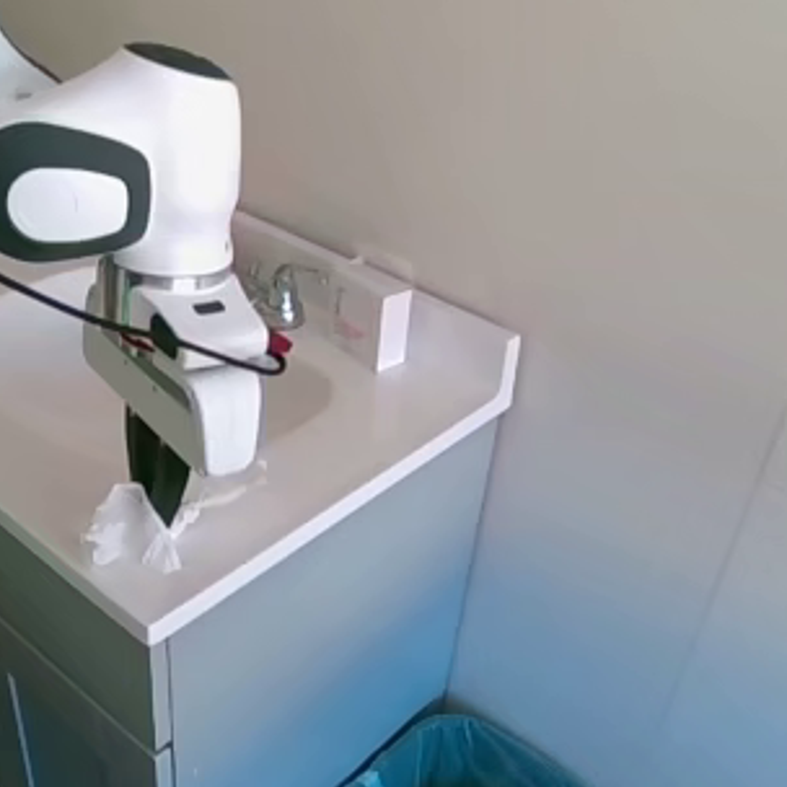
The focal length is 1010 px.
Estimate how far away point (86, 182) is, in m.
0.584
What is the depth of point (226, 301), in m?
0.665
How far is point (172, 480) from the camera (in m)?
0.745
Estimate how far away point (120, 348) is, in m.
0.740
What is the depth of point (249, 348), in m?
0.649
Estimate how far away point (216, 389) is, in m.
0.643
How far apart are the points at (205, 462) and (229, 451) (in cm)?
1.7
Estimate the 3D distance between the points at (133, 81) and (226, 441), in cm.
22.8
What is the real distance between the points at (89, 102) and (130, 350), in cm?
19.4
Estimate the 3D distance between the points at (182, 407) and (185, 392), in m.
0.011
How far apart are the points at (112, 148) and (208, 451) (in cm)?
19.7
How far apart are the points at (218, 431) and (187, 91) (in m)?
0.208
